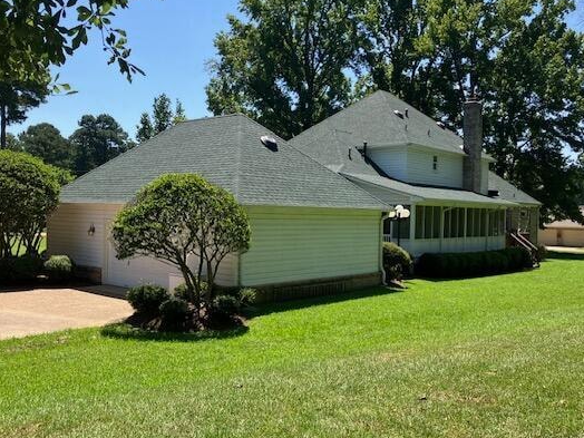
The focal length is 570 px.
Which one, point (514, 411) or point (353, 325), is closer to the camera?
point (514, 411)

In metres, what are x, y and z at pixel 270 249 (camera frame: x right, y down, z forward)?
(-0.55, 0.76, 14.24)

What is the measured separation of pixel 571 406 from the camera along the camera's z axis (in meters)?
5.04

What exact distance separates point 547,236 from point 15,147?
2727 inches

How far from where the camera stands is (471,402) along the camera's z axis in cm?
513

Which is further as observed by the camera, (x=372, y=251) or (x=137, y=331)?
(x=372, y=251)

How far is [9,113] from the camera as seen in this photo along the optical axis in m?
60.0

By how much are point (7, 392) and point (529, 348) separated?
6746 mm

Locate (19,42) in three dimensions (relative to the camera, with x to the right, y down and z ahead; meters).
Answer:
(-1.64, -1.06, 3.40)

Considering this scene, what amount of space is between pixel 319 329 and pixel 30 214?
10002 mm

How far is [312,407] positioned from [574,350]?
4.37 meters

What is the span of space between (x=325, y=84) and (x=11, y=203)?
32.9 metres

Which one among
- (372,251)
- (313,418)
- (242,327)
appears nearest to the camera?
(313,418)

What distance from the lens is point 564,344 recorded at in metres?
8.05

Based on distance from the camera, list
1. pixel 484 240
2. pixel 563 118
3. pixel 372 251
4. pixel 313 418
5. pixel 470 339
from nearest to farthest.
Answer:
pixel 313 418 → pixel 470 339 → pixel 372 251 → pixel 484 240 → pixel 563 118

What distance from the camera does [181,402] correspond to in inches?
212

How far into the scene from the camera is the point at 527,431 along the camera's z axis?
172 inches

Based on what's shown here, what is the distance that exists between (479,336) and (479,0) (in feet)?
129

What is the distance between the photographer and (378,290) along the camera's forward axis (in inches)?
684

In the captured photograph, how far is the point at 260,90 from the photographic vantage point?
4265 centimetres

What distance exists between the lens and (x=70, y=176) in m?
20.4

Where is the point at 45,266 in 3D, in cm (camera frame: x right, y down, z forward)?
(-734, 143, 1670)

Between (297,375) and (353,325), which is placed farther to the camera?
(353,325)
